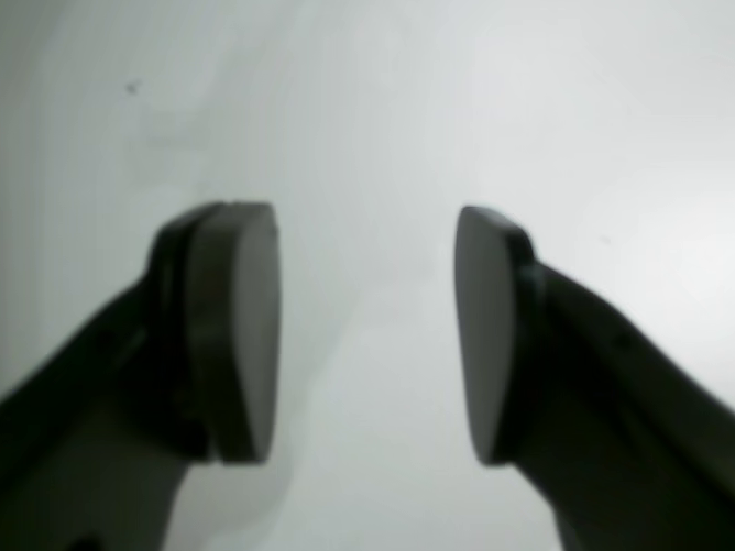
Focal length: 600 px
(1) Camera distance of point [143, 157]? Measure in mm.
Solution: Roughly 270 mm.
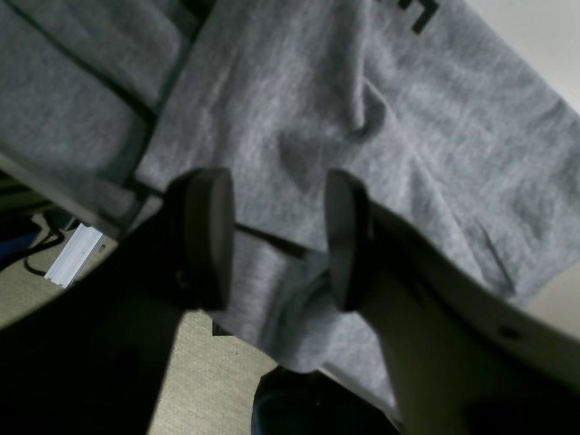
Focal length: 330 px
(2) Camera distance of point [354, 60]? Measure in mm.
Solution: Roughly 186 mm.
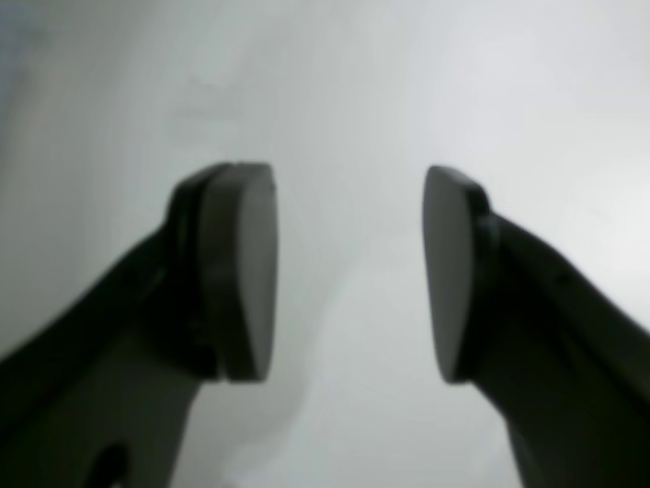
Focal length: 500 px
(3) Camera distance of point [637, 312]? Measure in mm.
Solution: Roughly 264 mm.
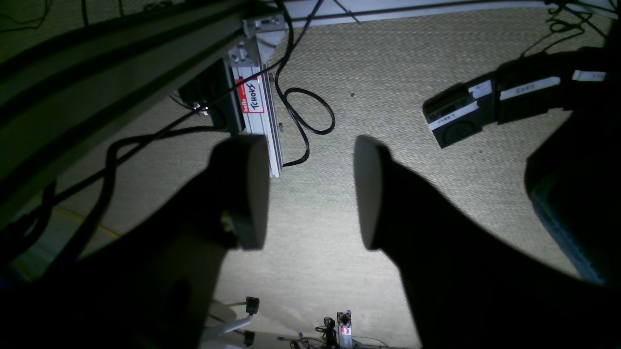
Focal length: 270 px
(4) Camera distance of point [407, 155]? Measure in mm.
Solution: Roughly 716 mm.
